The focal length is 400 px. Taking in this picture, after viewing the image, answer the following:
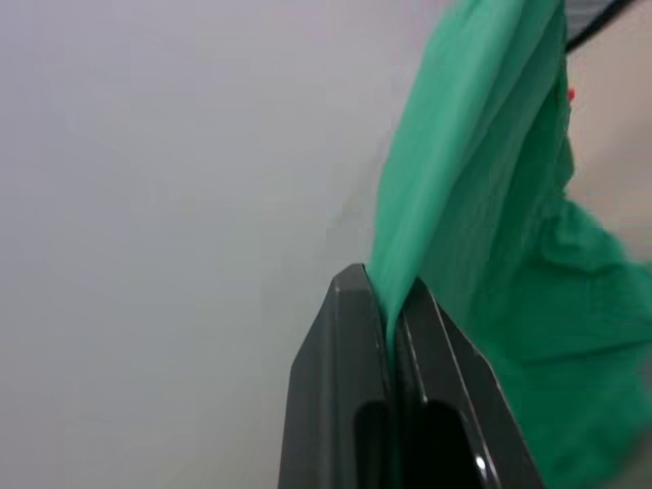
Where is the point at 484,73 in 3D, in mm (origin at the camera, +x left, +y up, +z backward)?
(-33, 35, -82)

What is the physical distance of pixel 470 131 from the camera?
0.082 metres

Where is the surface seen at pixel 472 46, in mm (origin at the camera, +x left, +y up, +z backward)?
(-32, 42, -86)

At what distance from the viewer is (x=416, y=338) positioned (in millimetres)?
65

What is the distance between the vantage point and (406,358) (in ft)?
0.209

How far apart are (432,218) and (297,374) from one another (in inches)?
1.54

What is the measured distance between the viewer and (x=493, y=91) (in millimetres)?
94

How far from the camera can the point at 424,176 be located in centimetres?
8.2

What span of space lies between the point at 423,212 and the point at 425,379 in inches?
1.29

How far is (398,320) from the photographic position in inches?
2.74

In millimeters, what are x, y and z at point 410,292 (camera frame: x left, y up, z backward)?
(-15, -9, -73)

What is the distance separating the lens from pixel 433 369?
6.1 centimetres

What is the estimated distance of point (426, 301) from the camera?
0.072 meters

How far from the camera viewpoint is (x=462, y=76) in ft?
0.278
